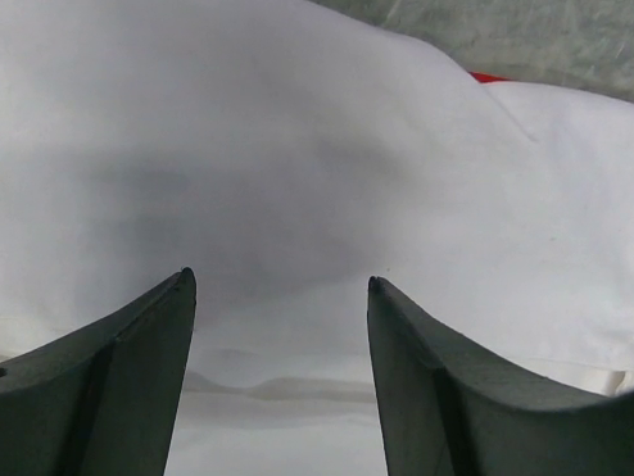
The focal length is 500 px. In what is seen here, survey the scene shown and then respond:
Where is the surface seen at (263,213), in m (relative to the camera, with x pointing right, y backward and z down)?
(-0.019, -0.175, -0.009)

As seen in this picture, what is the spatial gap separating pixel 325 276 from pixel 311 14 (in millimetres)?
93

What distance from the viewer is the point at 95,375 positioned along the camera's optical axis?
0.262 feet

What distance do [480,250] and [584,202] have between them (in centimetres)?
5.0

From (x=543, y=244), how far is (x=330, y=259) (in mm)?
98

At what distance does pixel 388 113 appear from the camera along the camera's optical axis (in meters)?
0.172

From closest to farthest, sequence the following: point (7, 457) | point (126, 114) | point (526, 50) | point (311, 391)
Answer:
point (7, 457) < point (126, 114) < point (526, 50) < point (311, 391)

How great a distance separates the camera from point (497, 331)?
0.240m

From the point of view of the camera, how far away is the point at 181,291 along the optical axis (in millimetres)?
133

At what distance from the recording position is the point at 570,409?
0.140 ft

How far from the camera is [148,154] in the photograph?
6.05 inches

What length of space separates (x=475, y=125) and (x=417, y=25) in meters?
0.039

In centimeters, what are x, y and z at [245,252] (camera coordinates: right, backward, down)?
(-2.5, -17.9, 0.5)

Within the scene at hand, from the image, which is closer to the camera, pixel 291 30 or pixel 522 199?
pixel 291 30

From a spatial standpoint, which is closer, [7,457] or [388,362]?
[7,457]

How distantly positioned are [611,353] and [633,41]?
0.165m

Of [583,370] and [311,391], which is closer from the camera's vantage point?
[311,391]

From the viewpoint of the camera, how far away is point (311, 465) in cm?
23.4

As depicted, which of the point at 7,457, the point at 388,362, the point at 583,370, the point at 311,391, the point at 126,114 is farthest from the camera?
the point at 583,370

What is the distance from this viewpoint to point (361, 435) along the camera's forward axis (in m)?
0.238

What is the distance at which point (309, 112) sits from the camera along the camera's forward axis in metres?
0.166

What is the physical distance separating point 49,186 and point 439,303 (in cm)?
15.7

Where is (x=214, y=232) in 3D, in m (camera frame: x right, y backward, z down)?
(-0.035, -0.172, -0.002)
